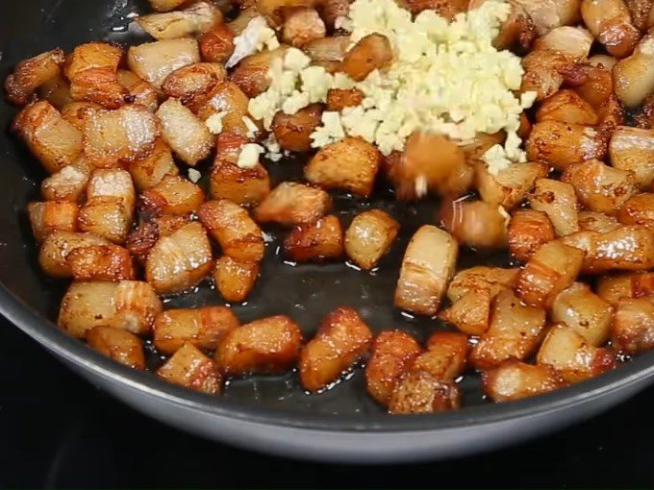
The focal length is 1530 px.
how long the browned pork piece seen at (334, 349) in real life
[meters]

around 0.030 m

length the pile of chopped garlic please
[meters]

around 0.118 m

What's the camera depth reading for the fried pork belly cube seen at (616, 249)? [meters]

around 0.526 m

